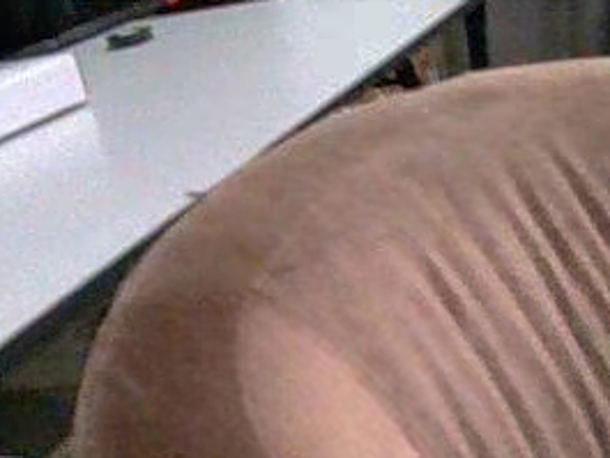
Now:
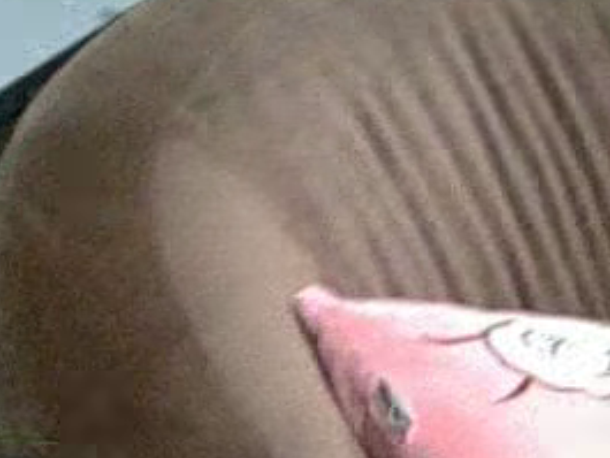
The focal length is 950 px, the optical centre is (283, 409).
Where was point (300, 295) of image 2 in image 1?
[378, 441]
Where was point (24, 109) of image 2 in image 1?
[118, 286]
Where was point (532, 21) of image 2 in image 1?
[587, 171]
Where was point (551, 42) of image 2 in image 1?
[606, 189]
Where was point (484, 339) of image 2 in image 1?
moved
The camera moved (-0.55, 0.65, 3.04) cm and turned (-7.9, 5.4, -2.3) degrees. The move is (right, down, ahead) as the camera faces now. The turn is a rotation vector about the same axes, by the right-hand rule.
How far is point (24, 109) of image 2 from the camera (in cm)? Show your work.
Same point in image 1: (118, 286)
Lens distortion: small
With the camera's turn undone = (118, 286) rotated by (7.9, -5.4, 2.3) degrees = (26, 136)
Disparity in y = 136 - 109 = 27 px
Pixels from centre = 136 - 409 = -273 px
Depth = (focal length * move down - pixels from centre * move ahead) / disparity = (950 * 0.65 - (-273) * 3.04) / 27 = (617.5 - (-829.92)) / 27 = 1447.42 / 27 = 53.6 cm
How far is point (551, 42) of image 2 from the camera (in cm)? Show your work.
Same point in image 1: (606, 189)
Lens distortion: small
With the camera's turn undone = (606, 189) rotated by (7.9, -5.4, 2.3) degrees = (531, 66)
Disparity in y = 66 - 42 = 24 px
Pixels from centre = 66 - 409 = -343 px
Depth = (focal length * move down - pixels from centre * move ahead) / disparity = (950 * 0.65 - (-343) * 3.04) / 24 = (617.5 - (-1042.72)) / 24 = 1660.22 / 24 = 69.2 cm
